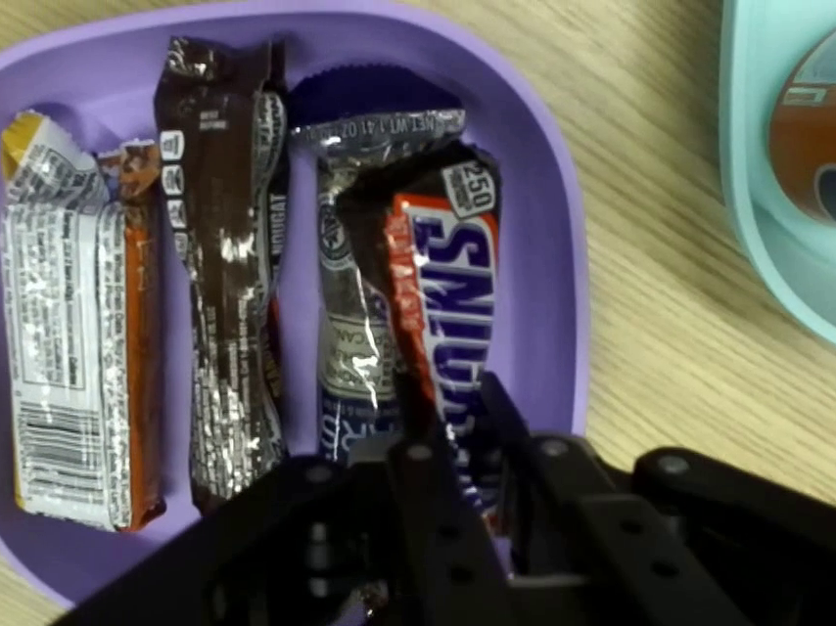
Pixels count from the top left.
Judging by the image, how wide do you think the white-and-orange bar at pixel column 60, row 361 is? (Unit: inches) 1.7 inches or so.
What is the longest dimension of the white-and-orange bar at pixel column 60, row 361? (Unit: inches) Probably 4.5 inches.
How far is the silver-and-blue bar at pixel column 360, row 342 from where the picture was taken? (Unit: inches) 7.7 inches.
What's the spatial distance between the silver-and-blue bar at pixel column 360, row 342 and the brown bar at pixel column 228, row 244? (Unit: inches) They're about 1.7 inches apart.
